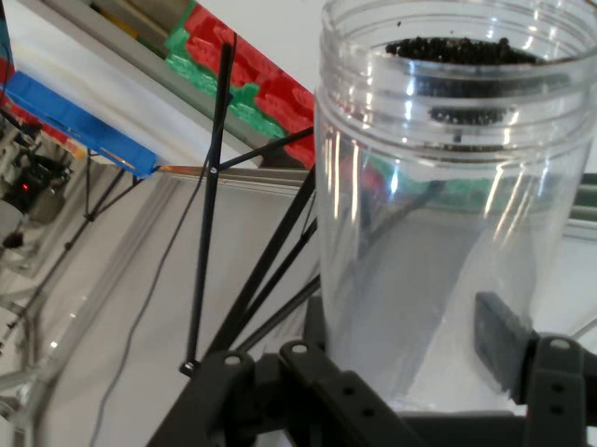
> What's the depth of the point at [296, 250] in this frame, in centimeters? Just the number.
102.7
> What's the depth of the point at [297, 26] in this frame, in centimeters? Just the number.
57.3
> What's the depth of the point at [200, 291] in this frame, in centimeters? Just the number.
86.7
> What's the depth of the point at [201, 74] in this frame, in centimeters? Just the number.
107.7
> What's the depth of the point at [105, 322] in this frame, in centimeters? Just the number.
262.2
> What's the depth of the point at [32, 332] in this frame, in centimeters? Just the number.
385.7
